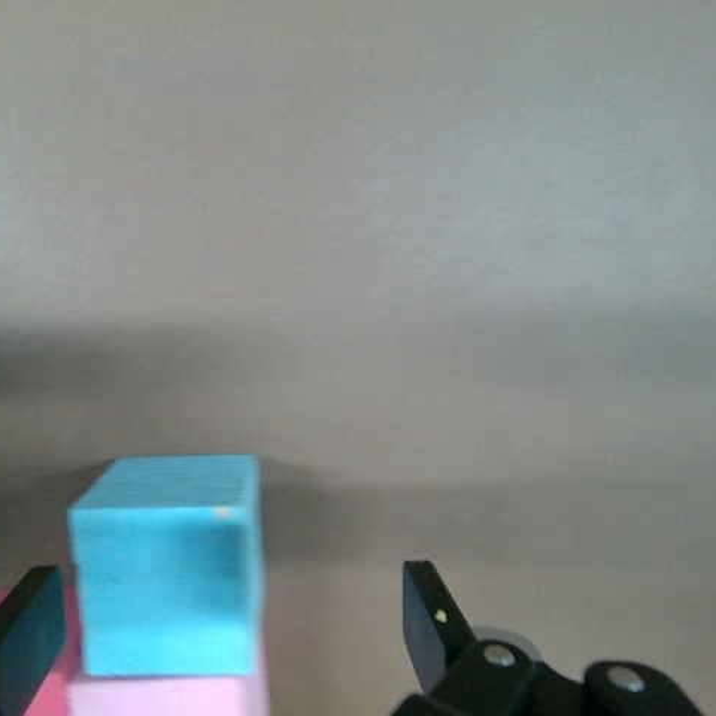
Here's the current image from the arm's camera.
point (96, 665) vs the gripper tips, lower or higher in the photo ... lower
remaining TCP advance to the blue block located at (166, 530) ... 1.7 centimetres
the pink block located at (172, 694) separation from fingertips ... 6.2 centimetres
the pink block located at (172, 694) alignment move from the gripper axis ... 2.3 centimetres left, 5.4 centimetres down
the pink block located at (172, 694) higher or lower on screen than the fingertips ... lower
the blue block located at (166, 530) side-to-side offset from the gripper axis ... 2.2 centimetres left
